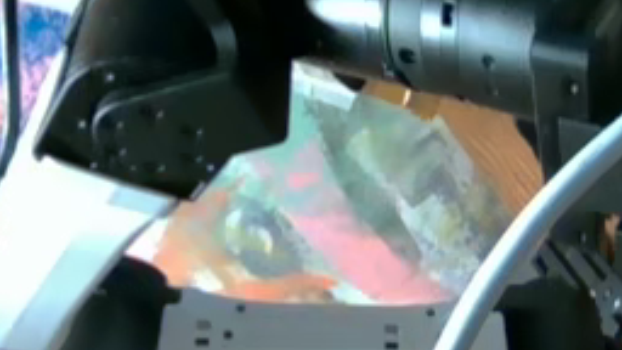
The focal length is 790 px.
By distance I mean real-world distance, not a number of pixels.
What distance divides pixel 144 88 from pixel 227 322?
247 mm

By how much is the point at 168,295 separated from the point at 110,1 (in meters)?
0.24

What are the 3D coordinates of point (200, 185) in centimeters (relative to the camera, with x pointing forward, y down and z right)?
(26.6, 0.3, -3.6)

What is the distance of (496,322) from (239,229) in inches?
25.66

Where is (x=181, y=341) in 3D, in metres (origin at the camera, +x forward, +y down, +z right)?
(0.443, 0.090, -0.069)

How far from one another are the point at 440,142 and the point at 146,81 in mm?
859

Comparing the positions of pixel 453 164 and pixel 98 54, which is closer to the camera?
pixel 98 54

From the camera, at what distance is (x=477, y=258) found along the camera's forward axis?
116.5 centimetres

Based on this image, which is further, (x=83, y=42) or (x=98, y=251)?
(x=98, y=251)

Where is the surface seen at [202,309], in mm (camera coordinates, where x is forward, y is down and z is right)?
(459, 76, -60)

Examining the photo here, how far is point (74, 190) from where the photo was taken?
0.28 meters

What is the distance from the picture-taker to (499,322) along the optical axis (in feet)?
1.53

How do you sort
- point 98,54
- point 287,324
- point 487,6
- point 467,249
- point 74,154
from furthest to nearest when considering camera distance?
point 467,249, point 287,324, point 74,154, point 98,54, point 487,6

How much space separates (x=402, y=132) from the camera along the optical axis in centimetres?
104.7

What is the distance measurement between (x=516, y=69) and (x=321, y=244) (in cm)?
93.4

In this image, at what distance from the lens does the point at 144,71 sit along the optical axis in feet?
0.77

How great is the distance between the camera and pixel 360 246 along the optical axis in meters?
1.13

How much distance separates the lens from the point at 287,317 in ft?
1.52

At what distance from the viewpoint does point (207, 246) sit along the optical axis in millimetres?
1091

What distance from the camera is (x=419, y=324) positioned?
1.546 feet

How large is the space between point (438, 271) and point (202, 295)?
0.75 m

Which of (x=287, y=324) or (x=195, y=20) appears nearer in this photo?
(x=195, y=20)

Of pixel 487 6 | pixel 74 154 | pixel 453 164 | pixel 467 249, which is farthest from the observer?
pixel 467 249
